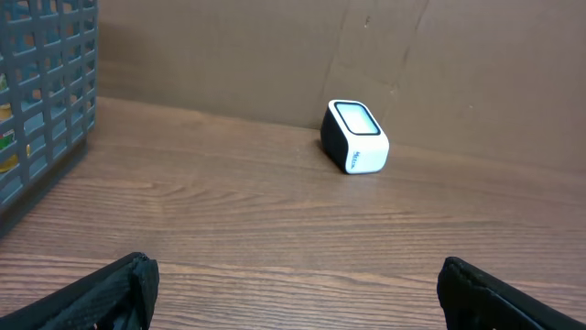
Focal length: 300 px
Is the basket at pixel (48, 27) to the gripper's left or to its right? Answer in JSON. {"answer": "left"}
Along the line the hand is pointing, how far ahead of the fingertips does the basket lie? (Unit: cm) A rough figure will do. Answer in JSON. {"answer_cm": 20}
